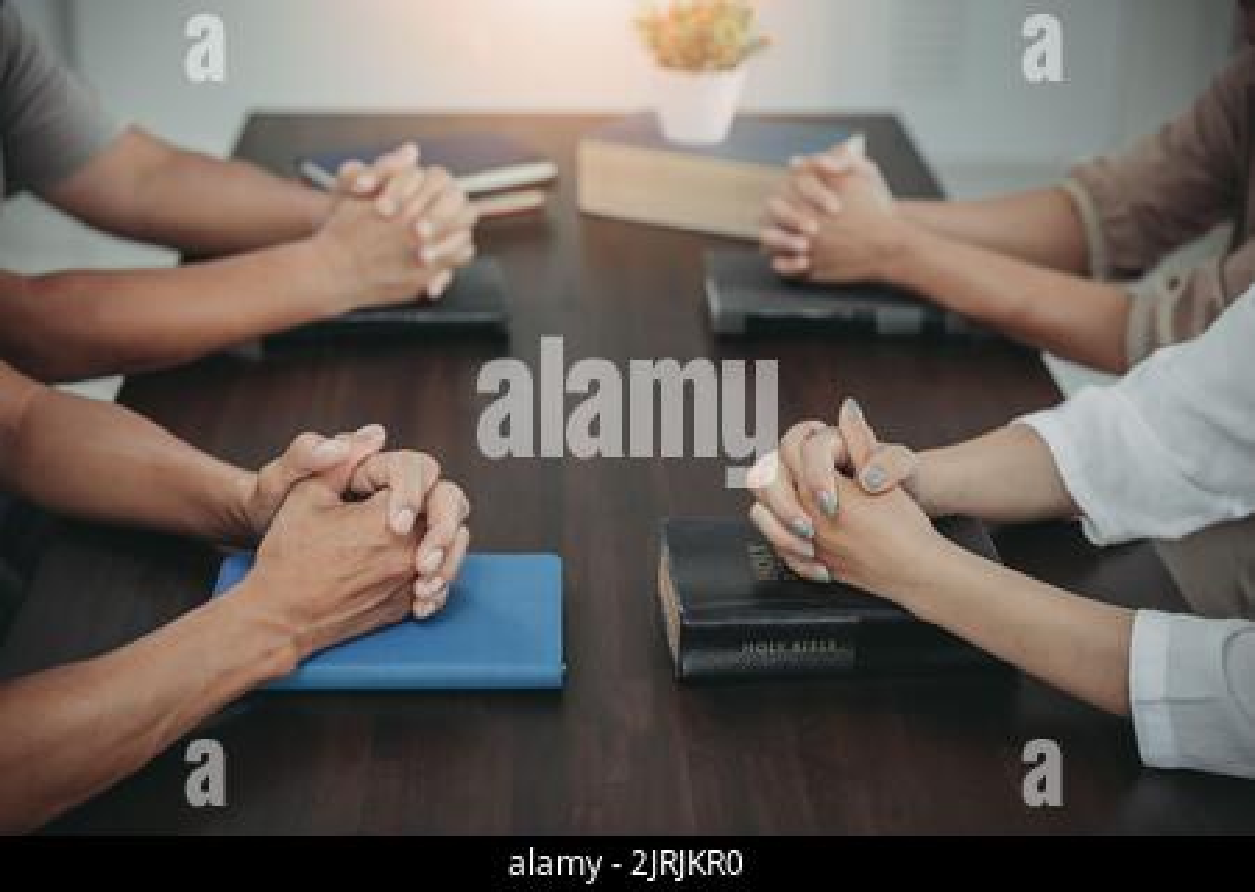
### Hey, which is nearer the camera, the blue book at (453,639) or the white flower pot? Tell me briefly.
The blue book sits closer.

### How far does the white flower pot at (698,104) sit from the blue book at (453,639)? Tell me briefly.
It comes to 2.5 ft.

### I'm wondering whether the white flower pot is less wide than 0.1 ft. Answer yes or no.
no

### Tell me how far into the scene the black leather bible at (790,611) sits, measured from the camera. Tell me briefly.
The depth is 5.3 ft.

